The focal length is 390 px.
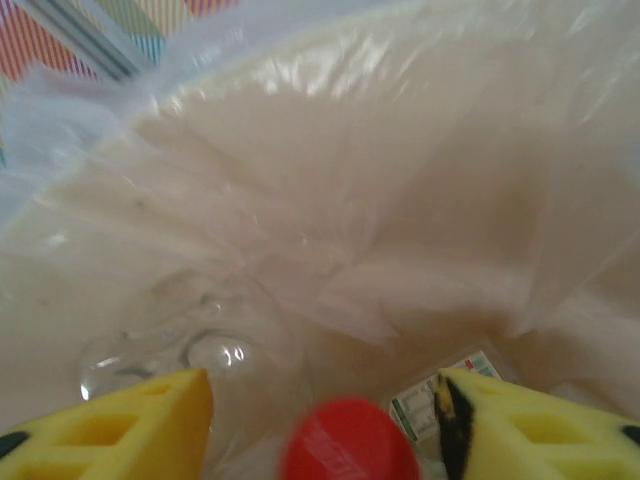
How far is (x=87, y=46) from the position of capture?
583mm

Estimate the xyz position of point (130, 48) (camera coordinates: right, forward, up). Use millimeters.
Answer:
(-277, 584, 289)

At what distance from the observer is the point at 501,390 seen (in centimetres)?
7.7

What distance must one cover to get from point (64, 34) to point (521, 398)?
2.333 feet

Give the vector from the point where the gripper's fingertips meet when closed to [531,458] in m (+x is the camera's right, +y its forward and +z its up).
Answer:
(0.029, -0.037, 0.004)

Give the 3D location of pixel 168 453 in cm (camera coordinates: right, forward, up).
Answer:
(-2.6, 7.0, -3.8)

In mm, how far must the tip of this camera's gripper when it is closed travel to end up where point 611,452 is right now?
55

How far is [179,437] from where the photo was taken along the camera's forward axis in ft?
0.245

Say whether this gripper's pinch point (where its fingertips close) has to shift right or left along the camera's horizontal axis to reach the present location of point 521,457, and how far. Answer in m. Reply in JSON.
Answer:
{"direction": "right", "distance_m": 0.028}

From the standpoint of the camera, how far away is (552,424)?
0.069 meters

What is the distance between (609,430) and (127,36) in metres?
0.667

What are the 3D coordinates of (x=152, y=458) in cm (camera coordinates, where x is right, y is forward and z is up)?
(-2.7, 6.4, -3.6)

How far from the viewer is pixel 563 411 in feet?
0.225

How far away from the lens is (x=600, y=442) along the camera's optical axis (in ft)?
0.194

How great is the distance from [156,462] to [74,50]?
0.696m

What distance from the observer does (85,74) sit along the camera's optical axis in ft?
1.992

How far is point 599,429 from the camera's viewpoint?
6.2 cm

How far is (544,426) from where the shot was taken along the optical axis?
2.75 inches

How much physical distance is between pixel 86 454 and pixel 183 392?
0.021 meters
